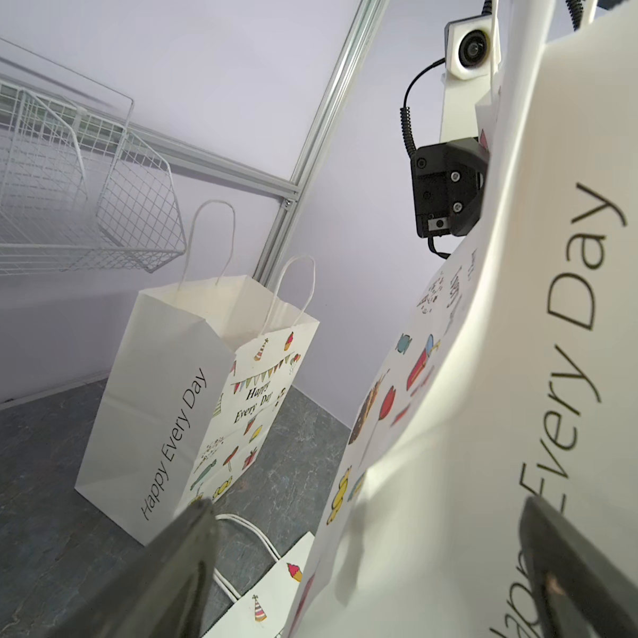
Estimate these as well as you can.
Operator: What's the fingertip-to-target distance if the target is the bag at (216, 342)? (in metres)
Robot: 0.323 m
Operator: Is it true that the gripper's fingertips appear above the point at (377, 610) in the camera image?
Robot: yes
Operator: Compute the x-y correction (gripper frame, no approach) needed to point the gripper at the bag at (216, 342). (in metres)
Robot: left by 0.153 m / down by 0.107 m
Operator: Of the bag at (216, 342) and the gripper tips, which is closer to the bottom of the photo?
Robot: the gripper tips
